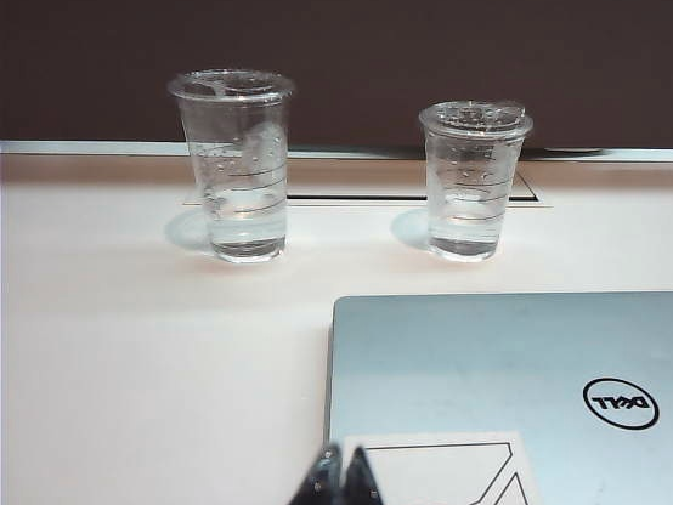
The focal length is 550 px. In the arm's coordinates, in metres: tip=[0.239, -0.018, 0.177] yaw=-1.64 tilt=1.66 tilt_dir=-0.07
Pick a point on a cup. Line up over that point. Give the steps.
Cup: at (233, 109)
Spot straight below the gripper: below the picture
Offset right in the picture ~ -0.117 m
Offset up in the picture ~ 0.345 m
Picture right, in the arm's axes = (cos(yaw), sin(yaw)) = (cos(-1.64), sin(-1.64)) = (-0.069, -0.998)
Picture up, in the arm's axes = (-sin(yaw), cos(yaw)) = (0.998, -0.069)
Move = offset right * picture right + offset up * picture up = -0.117 * (-0.069, -0.998) + 0.345 * (0.998, -0.069) = (0.352, 0.093) m
New position = tip + move = (0.239, -0.018) + (0.352, 0.093) = (0.591, 0.075) m
Length of the move = sqrt(0.352**2 + 0.093**2) = 0.364 m
Lined up already (within 0.02 m)? 0.364 >= 0.02, so no
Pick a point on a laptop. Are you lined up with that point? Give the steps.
Laptop: at (638, 396)
Spot straight below the gripper: below the picture
Offset right in the picture ~ 0.146 m
Offset up in the picture ~ 0.188 m
Picture right, in the arm's axes = (cos(yaw), sin(yaw)) = (cos(-1.64), sin(-1.64)) = (-0.069, -0.998)
Picture up, in the arm's axes = (-sin(yaw), cos(yaw)) = (0.998, -0.069)
Move = offset right * picture right + offset up * picture up = 0.146 * (-0.069, -0.998) + 0.188 * (0.998, -0.069) = (0.178, -0.159) m
New position = tip + move = (0.239, -0.018) + (0.178, -0.159) = (0.417, -0.177) m
Length of the move = sqrt(0.178**2 + (-0.159)**2) = 0.239 m
Lined up (within 0.02 m)? 0.239 >= 0.02, so no
